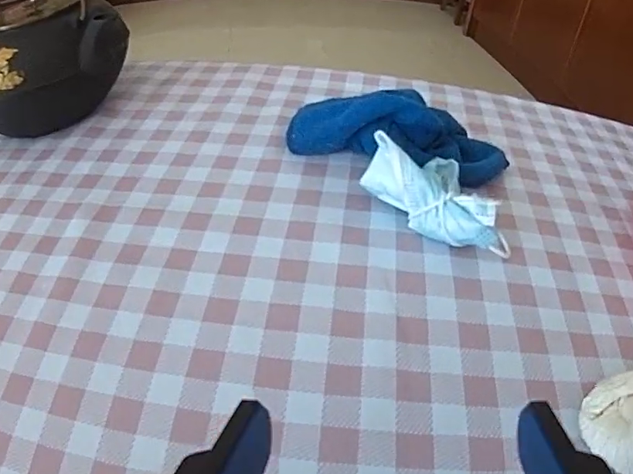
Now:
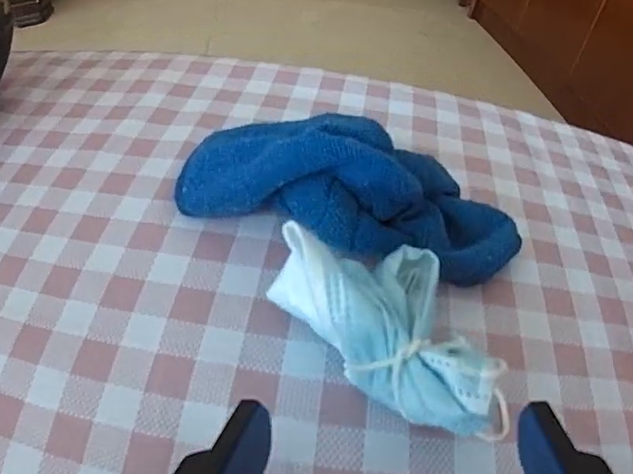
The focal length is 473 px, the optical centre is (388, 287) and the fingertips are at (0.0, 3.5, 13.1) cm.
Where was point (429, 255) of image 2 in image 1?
[452, 162]
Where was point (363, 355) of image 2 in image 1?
[421, 202]
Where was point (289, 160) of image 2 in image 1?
[366, 110]
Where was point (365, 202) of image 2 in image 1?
[411, 136]
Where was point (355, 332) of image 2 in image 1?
[416, 188]
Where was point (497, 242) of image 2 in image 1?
[492, 160]
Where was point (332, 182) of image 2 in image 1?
[391, 124]
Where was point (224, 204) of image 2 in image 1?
[322, 142]
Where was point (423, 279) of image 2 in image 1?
[450, 174]
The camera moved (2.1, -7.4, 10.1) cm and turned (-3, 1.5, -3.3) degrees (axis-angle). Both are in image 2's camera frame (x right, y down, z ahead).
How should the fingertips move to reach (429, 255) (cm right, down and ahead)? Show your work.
Match in image 1: (452, 162)
Lens distortion: small
Without the rotation = (452, 162) rotated by (3, -1.5, 3.3) degrees = (448, 139)
Parallax in y = 139 - 255 = -116 px
Pixels from centre = 139 - 287 = -148 px
Depth = (focal length * move down - pixels from centre * move ahead) / parallax = (473 * (-7.4) - (-148) * 10.1) / (-116) = (-3500.2 - (-1494.8)) / (-116) = -2005.4 / (-116) = 17.3 cm
Right of the camera = (x - centre x) * depth / focal length = (429 - 388) * 17.3 / 473 = 1.5 cm
Down from the camera = (y - centre y) * depth / focal length = (255 - 287) * 17.3 / 473 = -1.2 cm
From the fingertips = (right, down, depth) - fingertips = (1.5, -1.2, 17.3) - (0.0, 3.5, 13.1) = (1.5, -4.7, 4.2) cm
Between the fingers? no
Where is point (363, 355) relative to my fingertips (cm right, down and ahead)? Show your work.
Match in image 1: (421, 202)
Lens distortion: small
Without the rotation = (421, 202) rotated by (3, -1.5, 3.3) degrees = (414, 178)
Parallax in y = 178 - 355 = -177 px
Pixels from centre = 178 - 287 = -109 px
Depth = (focal length * move down - pixels from centre * move ahead) / parallax = (473 * (-7.4) - (-109) * 10.1) / (-177) = (-3500.2 - (-1100.9)) / (-177) = -2399.3 / (-177) = 13.6 cm
Right of the camera = (x - centre x) * depth / focal length = (363 - 388) * 13.6 / 473 = -0.7 cm
Down from the camera = (y - centre y) * depth / focal length = (355 - 287) * 13.6 / 473 = 2.0 cm
From the fingertips = (right, down, depth) - fingertips = (-0.7, 2.0, 13.6) - (0.0, 3.5, 13.1) = (-0.7, -1.5, 0.5) cm
Between the fingers? maybe
